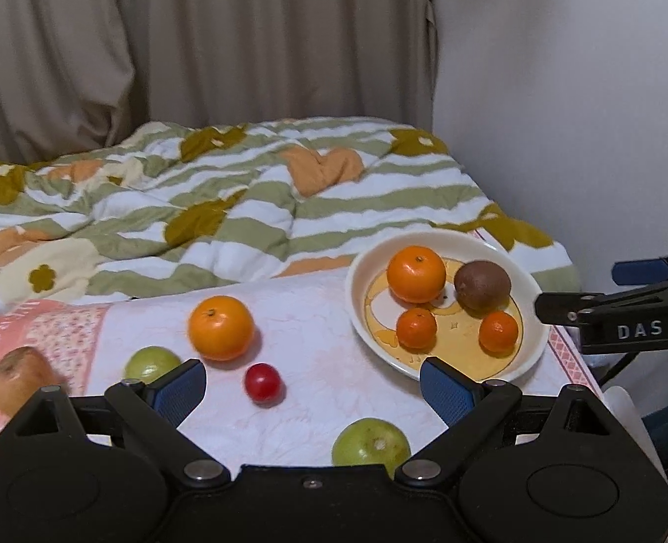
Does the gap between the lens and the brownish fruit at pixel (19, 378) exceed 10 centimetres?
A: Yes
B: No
A
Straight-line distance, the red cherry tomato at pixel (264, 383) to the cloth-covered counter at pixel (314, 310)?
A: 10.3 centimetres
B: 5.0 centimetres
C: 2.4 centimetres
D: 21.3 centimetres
A
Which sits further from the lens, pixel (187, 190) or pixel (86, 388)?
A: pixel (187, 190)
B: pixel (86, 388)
A
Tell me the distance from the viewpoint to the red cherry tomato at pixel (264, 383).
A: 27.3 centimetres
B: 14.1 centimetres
A
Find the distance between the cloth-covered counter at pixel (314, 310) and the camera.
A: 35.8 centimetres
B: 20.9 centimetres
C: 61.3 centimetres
A
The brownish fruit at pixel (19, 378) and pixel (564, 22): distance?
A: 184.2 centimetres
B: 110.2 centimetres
B
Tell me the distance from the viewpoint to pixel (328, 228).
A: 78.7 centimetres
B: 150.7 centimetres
A
